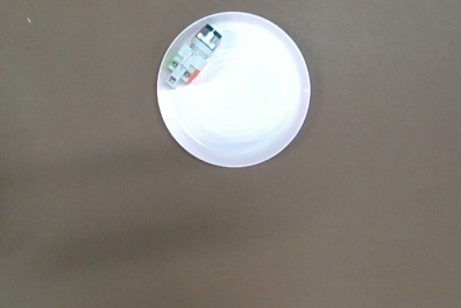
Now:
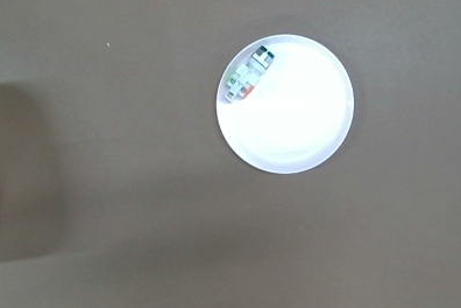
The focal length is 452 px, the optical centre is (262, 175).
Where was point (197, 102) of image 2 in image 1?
[135, 87]
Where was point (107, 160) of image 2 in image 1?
[33, 154]
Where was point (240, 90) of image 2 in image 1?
[183, 74]
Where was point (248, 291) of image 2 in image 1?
[198, 295]
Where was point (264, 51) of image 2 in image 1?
[210, 31]
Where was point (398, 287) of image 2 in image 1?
[358, 285]
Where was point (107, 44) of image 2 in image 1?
[28, 20]
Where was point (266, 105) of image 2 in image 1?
[213, 91]
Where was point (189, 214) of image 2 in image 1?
[129, 213]
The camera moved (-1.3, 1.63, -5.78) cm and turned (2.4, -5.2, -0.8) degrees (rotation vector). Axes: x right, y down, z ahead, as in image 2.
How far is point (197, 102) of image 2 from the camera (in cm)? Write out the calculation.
In image 1: (135, 87)
Lens distortion: small
Corrected for the turn = (135, 87) rotated by (-2.4, 5.2, 0.8) degrees = (180, 107)
Parallax in x = 180 - 197 = -17 px
Pixels from centre = 180 - 262 = -82 px
Depth = (focal length · move right - pixels from centre · move ahead) / parallax = (452 · (-1.3) - (-82) · (-5.78)) / (-17) = (-587.6 - 473.96) / (-17) = -1061.56 / (-17) = 62.4 cm
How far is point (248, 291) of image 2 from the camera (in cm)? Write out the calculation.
In image 1: (198, 295)
Lens distortion: small
Corrected for the turn = (198, 295) rotated by (-2.4, 5.2, 0.8) degrees = (237, 314)
Parallax in y = 314 - 291 = 23 px
Pixels from centre = 314 - 175 = 139 px
Depth = (focal length · move down - pixels from centre · move ahead) / parallax = (452 · 1.63 - 139 · (-5.78)) / 23 = (736.76 - (-803.42)) / 23 = 1540.18 / 23 = 67.0 cm
